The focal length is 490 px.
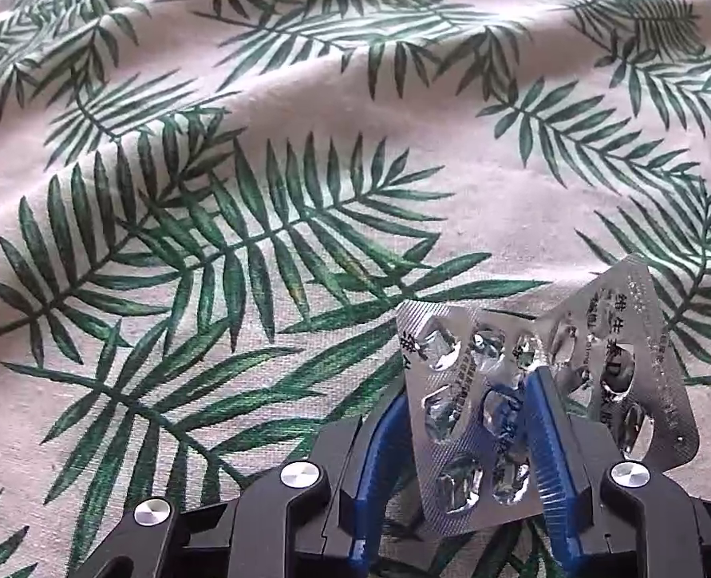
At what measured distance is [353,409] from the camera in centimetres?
12.6

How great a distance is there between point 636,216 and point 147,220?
7.05 inches

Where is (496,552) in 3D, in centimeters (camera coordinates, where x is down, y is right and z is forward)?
(6.5, 3.1, 10.5)

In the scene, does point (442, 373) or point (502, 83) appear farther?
point (502, 83)

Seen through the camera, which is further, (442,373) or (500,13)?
(500,13)

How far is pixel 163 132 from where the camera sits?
0.162 meters

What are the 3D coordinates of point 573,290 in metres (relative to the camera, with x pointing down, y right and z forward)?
(0.001, 0.068, 0.144)

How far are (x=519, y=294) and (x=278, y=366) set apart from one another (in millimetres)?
74

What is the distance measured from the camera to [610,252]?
15.6 centimetres

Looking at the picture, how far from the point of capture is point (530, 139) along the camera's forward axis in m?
0.185

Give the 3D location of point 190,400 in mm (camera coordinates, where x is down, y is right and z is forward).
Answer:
(30, -46, 128)

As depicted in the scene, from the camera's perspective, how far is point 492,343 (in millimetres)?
121

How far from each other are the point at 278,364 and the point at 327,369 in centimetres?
1.3

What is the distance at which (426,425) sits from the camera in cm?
10.9

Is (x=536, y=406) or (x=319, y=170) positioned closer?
(x=536, y=406)

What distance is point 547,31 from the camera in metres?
0.215

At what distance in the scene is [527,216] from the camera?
163 mm

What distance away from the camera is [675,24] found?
0.255m

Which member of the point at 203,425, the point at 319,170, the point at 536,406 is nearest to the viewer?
the point at 536,406

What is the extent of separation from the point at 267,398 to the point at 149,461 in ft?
0.125

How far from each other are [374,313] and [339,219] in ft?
0.119

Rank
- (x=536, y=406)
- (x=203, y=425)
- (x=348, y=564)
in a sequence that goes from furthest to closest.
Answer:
(x=203, y=425), (x=536, y=406), (x=348, y=564)
